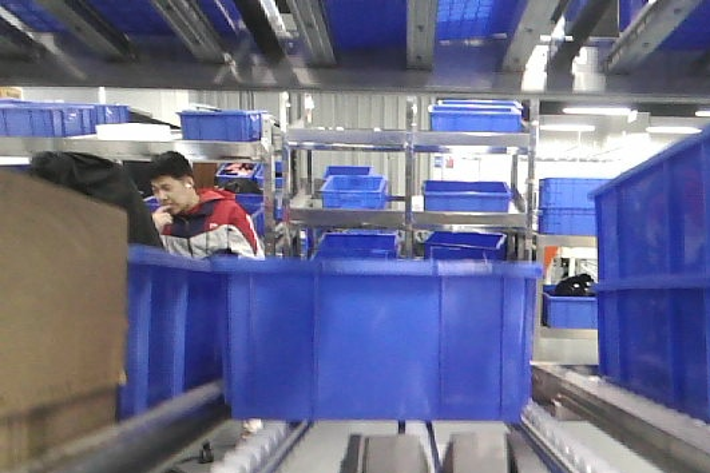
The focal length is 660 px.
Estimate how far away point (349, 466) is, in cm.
10.5
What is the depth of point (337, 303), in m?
0.707
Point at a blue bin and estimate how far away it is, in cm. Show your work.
Location: (391, 340)
Edge pixels: (228, 338), (532, 341)
Span in pixels = sqrt((532 - 228)^2 + (341 - 338)^2) = 304 px
Actual span ≈ 33.1 cm
Distance from the camera = focal length * actual span / span in pixels = 660 * 33.1 / 304 = 71.9 cm
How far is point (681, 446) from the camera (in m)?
0.573
